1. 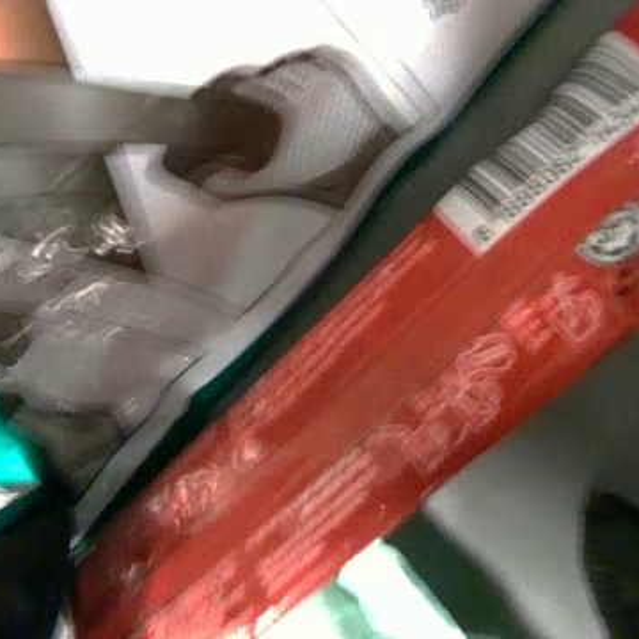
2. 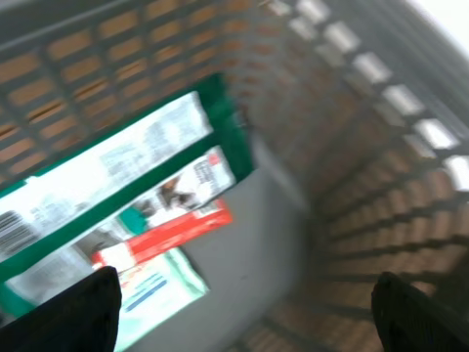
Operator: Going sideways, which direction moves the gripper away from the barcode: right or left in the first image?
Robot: left
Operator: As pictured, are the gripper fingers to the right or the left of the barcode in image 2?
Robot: right
